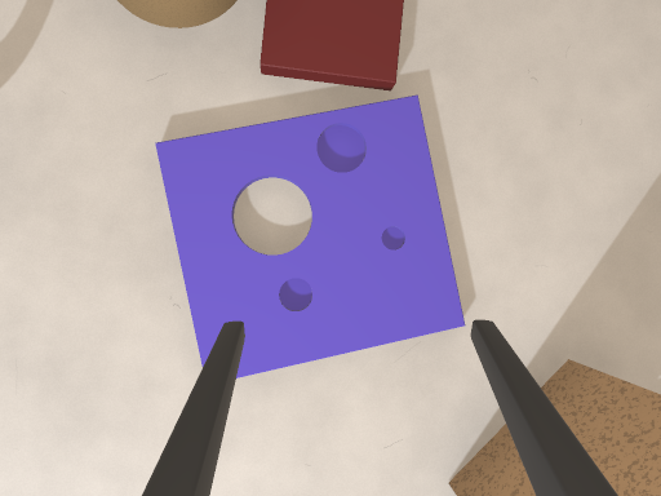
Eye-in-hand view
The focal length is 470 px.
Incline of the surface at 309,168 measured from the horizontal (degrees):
0 deg
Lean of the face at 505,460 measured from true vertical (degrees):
0 deg
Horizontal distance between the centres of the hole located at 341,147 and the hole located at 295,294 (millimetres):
74 millimeters
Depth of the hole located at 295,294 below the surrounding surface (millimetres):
4 millimeters
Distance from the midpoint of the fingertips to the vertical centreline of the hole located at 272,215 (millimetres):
51 millimeters
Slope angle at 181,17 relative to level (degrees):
88 deg
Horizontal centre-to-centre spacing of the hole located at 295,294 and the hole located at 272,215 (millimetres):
39 millimeters
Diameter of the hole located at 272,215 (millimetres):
38 millimeters
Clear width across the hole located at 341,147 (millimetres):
24 millimeters
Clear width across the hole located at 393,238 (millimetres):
12 millimeters
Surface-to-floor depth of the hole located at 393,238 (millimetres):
3 millimeters
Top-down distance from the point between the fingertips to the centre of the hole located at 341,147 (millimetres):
74 millimeters
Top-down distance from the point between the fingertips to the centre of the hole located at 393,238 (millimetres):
42 millimeters
